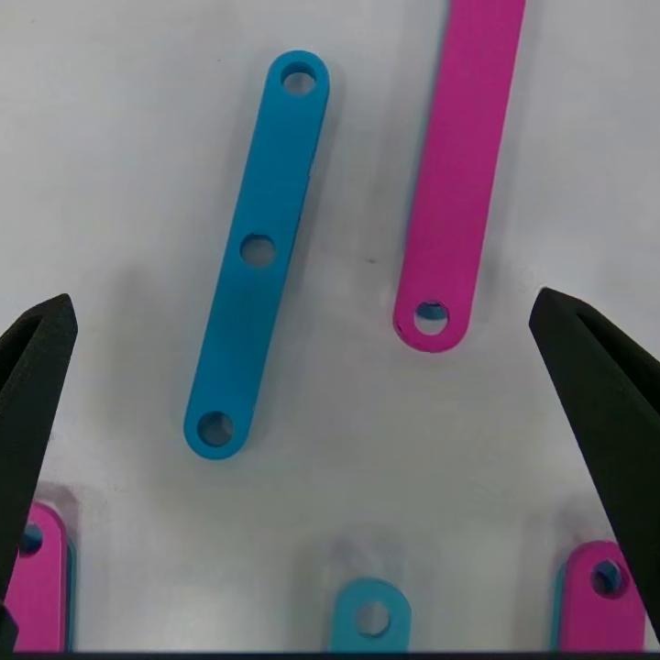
After the wrist spins the camera 180 degrees about its viewing axis, where does the long pink plastic strip at (x=479, y=28) appear, right or left? Left
Suppose the arm on whichever side of the frame is closer handles the blue strip at (x=223, y=397). Is that the right-side arm? No
Suppose the blue strip at (x=223, y=397) and the long pink plastic strip at (x=479, y=28) swapped positions. From the camera's view, which side of the blue strip at (x=223, y=397) would the long pink plastic strip at (x=479, y=28) sit on, right or left? Left
